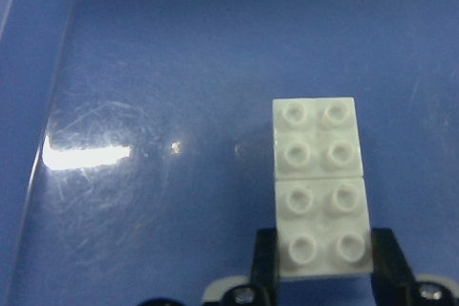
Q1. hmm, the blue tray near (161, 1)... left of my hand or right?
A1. Left.

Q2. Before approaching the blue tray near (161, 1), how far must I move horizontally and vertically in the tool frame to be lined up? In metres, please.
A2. Left by 0.076 metres and up by 0.100 metres.

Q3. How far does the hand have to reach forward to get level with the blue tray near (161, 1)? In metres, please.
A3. Roughly 0.064 metres.

